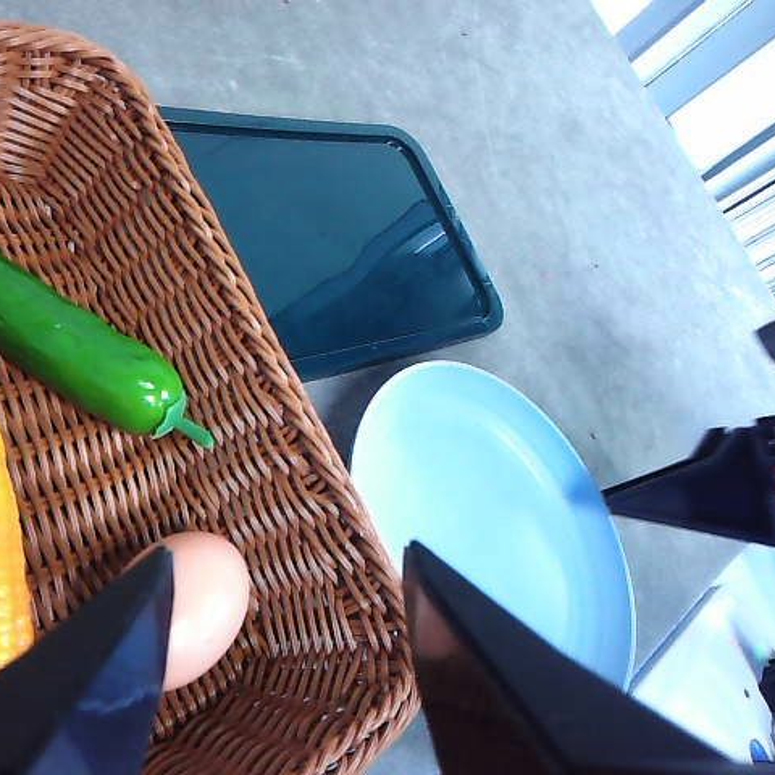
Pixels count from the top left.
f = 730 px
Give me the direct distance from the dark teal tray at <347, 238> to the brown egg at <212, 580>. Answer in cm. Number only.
26.1

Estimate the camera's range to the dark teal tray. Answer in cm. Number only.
44.8

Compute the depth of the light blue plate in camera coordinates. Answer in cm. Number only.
41.9

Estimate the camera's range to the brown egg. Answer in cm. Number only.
24.8

